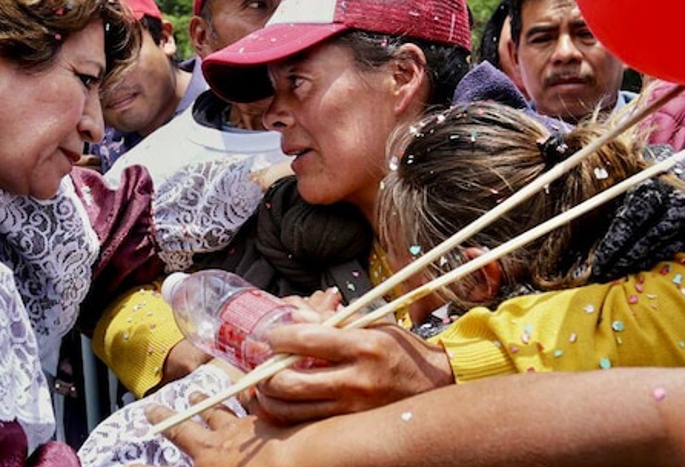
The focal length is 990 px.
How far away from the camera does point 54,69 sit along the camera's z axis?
1886 mm

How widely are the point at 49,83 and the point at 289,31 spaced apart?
1.82 feet

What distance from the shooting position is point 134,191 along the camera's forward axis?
2423 mm

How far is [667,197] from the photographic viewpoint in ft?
4.73

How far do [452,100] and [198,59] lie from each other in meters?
1.67

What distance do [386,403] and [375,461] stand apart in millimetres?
140

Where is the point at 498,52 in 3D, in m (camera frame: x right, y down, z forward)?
(0.66, -0.77, 4.25)

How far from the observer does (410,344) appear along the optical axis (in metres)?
1.43

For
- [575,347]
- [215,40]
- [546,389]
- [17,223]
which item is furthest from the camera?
[215,40]

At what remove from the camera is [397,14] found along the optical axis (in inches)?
86.1

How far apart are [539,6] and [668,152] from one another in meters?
2.02

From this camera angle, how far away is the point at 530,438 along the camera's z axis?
1132 mm

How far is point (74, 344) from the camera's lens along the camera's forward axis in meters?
3.01

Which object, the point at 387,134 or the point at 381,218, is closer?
the point at 381,218

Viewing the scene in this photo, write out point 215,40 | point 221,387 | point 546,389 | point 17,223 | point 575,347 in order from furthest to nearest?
1. point 215,40
2. point 17,223
3. point 221,387
4. point 575,347
5. point 546,389

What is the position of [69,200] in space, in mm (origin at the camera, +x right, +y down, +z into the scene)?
(-635, -76, 2260)

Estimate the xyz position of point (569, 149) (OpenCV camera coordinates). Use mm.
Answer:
(359, -135, 1622)

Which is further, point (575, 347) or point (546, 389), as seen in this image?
point (575, 347)

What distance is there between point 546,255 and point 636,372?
527mm

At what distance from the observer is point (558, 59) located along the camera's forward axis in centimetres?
353

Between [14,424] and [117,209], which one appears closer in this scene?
[14,424]

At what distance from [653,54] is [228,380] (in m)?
0.88

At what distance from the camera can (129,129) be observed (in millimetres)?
3892
